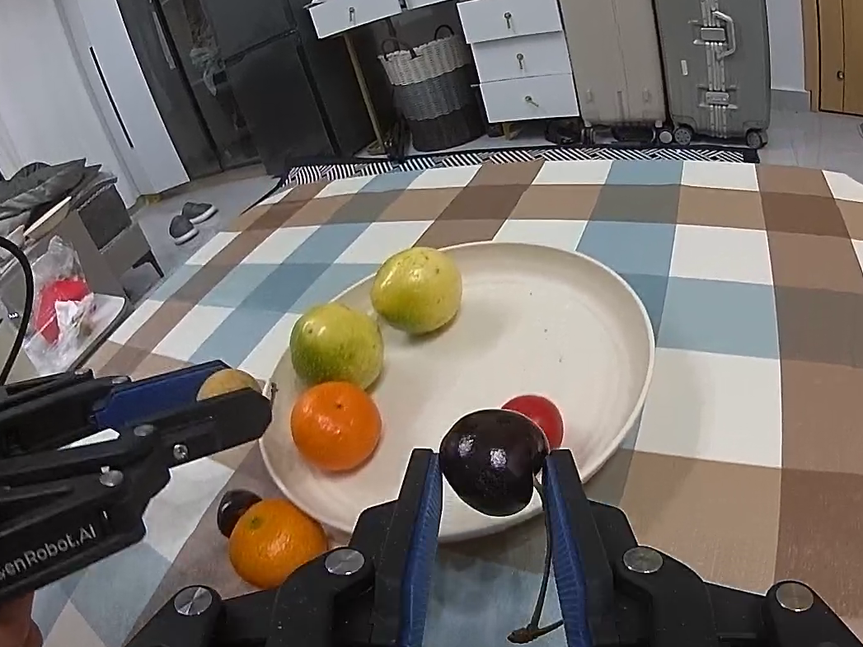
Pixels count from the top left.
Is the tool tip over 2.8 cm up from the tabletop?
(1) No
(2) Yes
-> (2)
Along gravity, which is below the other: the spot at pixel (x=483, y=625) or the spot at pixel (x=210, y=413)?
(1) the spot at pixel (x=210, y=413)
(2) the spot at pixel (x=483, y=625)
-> (2)
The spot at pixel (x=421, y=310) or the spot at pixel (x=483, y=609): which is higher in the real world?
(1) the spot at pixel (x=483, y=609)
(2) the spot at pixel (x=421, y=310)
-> (2)
